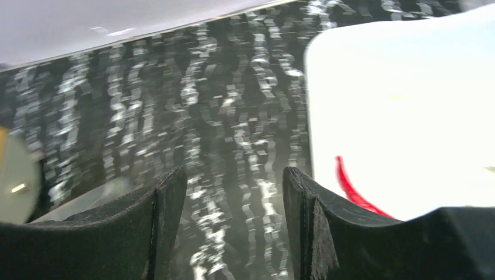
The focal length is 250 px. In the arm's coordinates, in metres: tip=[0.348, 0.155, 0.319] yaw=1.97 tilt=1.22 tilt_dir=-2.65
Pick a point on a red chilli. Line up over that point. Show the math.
Red chilli: at (342, 180)
Where the gripper would land: (286, 208)
Offset right in the picture ≈ 0.093 m
Offset up in the picture ≈ 0.039 m
Picture right, in the arm's axes = (cos(yaw), sin(yaw)) = (cos(1.97), sin(1.97)) = (-0.389, 0.921)
Picture up, in the arm's axes = (-sin(yaw), cos(yaw)) = (-0.921, -0.389)
Move = offset right × picture right + offset up × picture up = 0.093 × (-0.389, 0.921) + 0.039 × (-0.921, -0.389) = (-0.072, 0.070) m
Goal = tip + move = (0.348, 0.155) + (-0.072, 0.070) = (0.276, 0.225) m
Length of the move = √((-0.072)² + 0.070²) = 0.100 m
Already lined up (within 0.02 m)? 0.100 ≥ 0.02, so no
